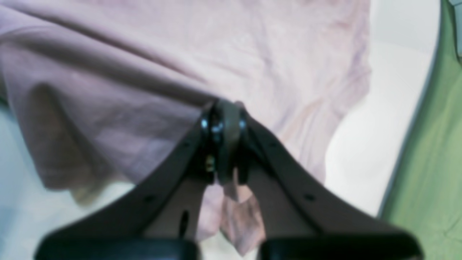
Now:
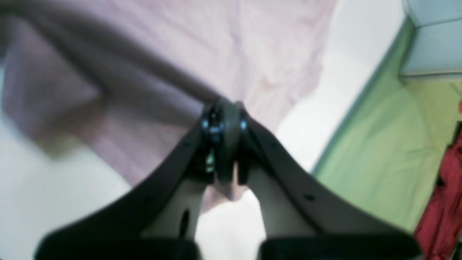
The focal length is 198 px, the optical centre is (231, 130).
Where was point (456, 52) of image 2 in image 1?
out of view
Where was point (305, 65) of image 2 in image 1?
[347, 71]
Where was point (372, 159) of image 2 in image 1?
[456, 163]
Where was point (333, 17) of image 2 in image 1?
[371, 11]
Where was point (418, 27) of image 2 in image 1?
out of view
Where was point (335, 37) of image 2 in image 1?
[378, 31]
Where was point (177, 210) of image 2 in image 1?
on the gripper
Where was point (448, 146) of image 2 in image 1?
out of view
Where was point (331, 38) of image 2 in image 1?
[373, 34]
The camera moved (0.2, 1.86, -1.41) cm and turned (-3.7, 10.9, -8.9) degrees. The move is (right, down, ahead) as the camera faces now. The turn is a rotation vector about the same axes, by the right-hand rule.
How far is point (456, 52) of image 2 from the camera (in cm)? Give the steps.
Same point in image 1: out of view, so can't triangulate
Depth by eye ≈ 28.7 cm
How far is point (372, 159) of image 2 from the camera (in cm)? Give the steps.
Same point in image 1: (456, 163)
Lens distortion: small
Corrected for the turn = (456, 163) rotated by (3.7, -10.9, 8.9) degrees = (377, 172)
Shift in y = 172 - 159 = 13 px
Pixels from centre = 172 - 130 = 42 px
Depth = (focal length * move down - pixels from centre * move ahead) / shift = (198 * 1.86 - 42 * (-1.41)) / 13 = (368.28 - (-59.22)) / 13 = 427.5 / 13 = 32.9 cm
